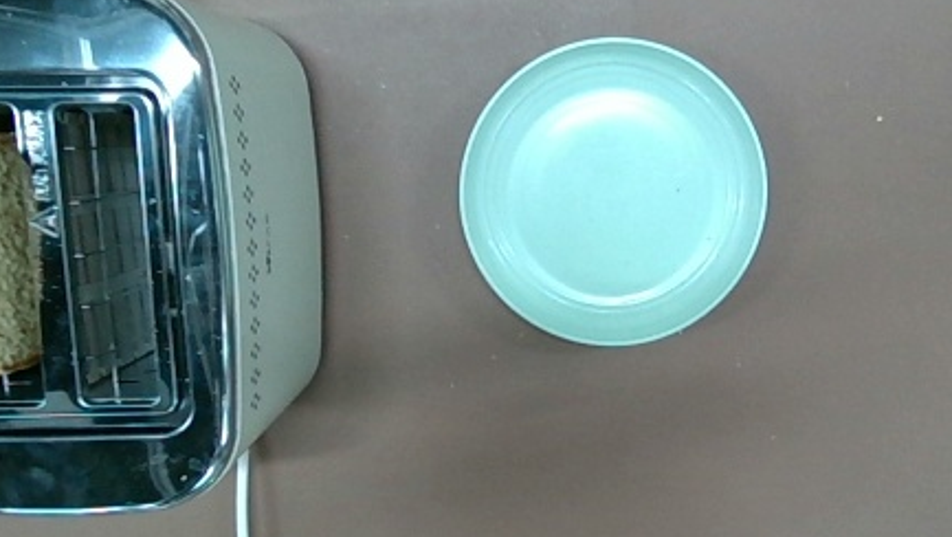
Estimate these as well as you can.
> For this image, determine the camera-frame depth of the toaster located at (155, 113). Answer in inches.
14.9 in
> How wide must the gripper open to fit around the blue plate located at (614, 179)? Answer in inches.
7.8 in
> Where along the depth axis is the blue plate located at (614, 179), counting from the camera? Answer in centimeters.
56.7 cm
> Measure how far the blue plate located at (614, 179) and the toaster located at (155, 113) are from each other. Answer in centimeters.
28.3 cm
